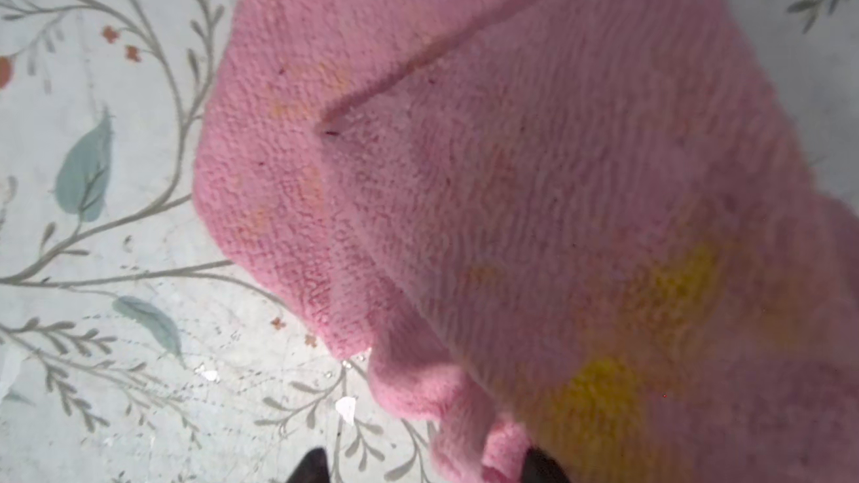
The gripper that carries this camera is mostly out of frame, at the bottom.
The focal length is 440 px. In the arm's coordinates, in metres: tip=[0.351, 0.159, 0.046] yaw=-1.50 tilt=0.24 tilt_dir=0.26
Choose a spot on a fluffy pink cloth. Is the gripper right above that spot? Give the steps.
Fluffy pink cloth: pixel (467, 192)
Spot straight below the gripper: (439, 410)
Gap right in the image ≈ 0.006 m
Gap up in the image ≈ 0.058 m
Image right, in the arm's axes = (cos(yaw), sin(yaw)) = (cos(-1.50), sin(-1.50)) = (0.071, -0.997)
Image up, in the arm's axes = (-sin(yaw), cos(yaw)) = (0.997, 0.071)
Move = gap right × image right + gap up × image up = 0.006 × (0.071, -0.997) + 0.058 × (0.997, 0.071) = (0.058, -0.002) m
New position = tip + move = (0.351, 0.159) + (0.058, -0.002) = (0.409, 0.157) m
Length of the move = √(0.058² + (-0.002)²) = 0.058 m
Lined up (within 0.02 m)? 0.058 ≥ 0.02, so no
